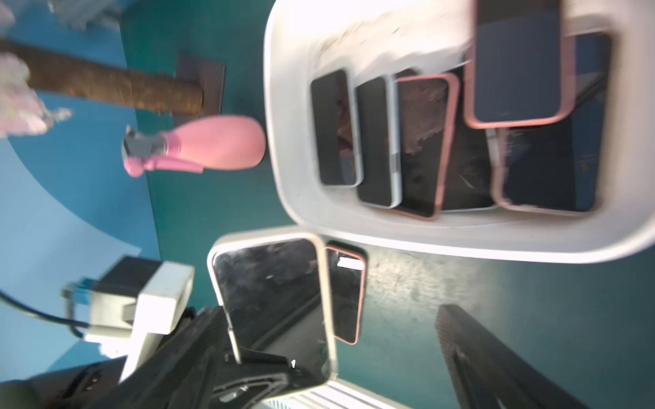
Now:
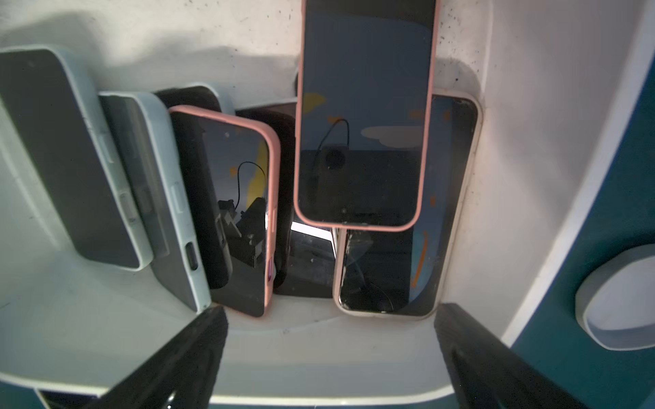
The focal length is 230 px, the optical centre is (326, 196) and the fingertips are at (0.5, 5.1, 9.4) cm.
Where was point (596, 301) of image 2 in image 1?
out of view
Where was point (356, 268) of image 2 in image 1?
[517, 168]
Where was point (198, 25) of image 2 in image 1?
[402, 44]
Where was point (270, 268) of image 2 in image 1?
[444, 170]
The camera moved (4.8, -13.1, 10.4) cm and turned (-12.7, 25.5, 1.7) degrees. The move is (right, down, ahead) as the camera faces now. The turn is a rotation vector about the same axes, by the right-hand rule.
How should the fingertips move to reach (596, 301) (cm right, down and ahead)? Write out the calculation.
Same point in image 1: out of view, so can't triangulate
Depth by eye ≈ 20.5 cm
Right of the camera ≈ 24.1 cm
Down from the camera ≈ 8.9 cm
From the fingertips = (right, down, depth) - fingertips = (24.1, 8.9, 20.5) - (0.5, 5.1, 9.4) = (23.6, 3.8, 11.1) cm
Between the fingers? no
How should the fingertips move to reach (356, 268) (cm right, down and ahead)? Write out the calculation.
Same point in image 1: (517, 168)
Lens distortion: small
With the camera's turn undone = (517, 168) rotated by (12.7, -25.5, -1.7) degrees = (387, 122)
Shift in y = 122 - 268 = -146 px
Pixels from centre = 122 - 196 = -74 px
Depth = (focal length · move down - pixels from centre · move ahead) / shift = (230 · (-13.1) - (-74) · 10.4) / (-146) = (-3013 - (-769.6)) / (-146) = -2243.4 / (-146) = 15.4 cm
Right of the camera ≈ 2.0 cm
Down from the camera ≈ 4.5 cm
From the fingertips = (right, down, depth) - fingertips = (2.0, 4.5, 15.4) - (0.5, 5.1, 9.4) = (1.5, -0.6, 6.0) cm
Between the fingers? no
